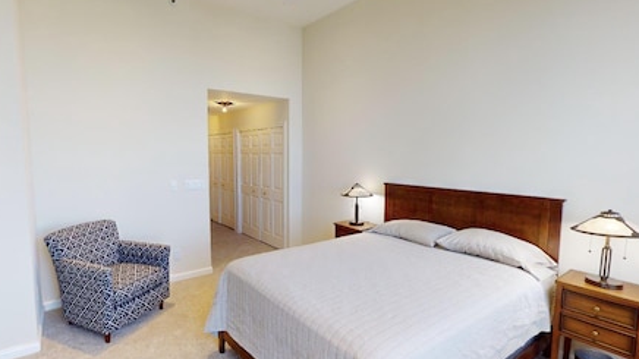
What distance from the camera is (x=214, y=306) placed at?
2.43m

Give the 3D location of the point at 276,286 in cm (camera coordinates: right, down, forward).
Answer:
(-29, 67, 208)

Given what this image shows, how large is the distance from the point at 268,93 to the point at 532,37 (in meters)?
2.95

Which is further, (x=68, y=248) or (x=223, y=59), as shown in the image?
(x=223, y=59)

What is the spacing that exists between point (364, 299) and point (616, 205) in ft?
6.14

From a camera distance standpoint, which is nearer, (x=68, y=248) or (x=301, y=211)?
(x=68, y=248)

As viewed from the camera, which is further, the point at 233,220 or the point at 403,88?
the point at 233,220

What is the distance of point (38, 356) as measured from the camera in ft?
7.60

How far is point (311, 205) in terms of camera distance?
16.3 ft

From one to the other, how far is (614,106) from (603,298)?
1250 mm

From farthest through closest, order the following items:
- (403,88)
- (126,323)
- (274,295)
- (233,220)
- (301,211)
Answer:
(233,220), (301,211), (403,88), (126,323), (274,295)

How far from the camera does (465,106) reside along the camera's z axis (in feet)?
10.6

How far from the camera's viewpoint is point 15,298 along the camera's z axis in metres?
2.26

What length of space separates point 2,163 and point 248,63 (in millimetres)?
2885

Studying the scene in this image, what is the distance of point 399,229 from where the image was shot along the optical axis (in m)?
3.33

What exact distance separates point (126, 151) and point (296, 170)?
7.78ft

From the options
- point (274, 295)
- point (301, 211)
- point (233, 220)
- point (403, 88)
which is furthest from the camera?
point (233, 220)

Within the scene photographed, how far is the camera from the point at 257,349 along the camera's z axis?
206 cm

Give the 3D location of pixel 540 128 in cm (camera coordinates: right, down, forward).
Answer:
(166, -39, 281)

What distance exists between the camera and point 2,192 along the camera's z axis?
2157 millimetres

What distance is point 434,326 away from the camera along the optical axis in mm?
1704

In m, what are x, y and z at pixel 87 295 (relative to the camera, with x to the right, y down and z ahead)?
(-1.91, 0.94, 2.53)

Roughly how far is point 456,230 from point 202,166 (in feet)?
9.32
